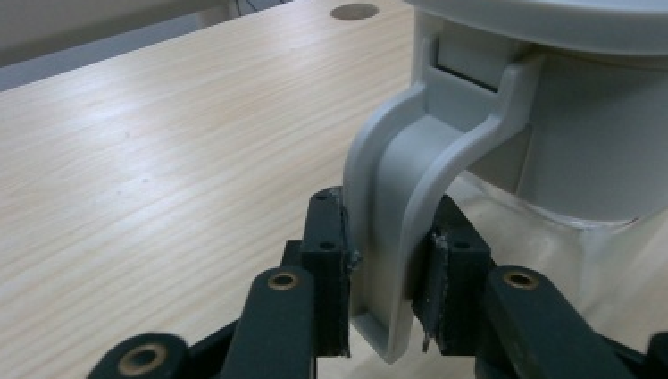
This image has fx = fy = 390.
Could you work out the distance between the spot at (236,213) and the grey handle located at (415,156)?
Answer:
133 mm.
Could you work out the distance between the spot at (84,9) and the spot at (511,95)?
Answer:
1708 mm.
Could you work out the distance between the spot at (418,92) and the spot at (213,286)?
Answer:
123 mm.
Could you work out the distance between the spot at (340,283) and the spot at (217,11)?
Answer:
1771 mm.
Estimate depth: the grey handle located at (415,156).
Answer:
80 mm.
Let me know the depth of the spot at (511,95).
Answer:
70 mm.
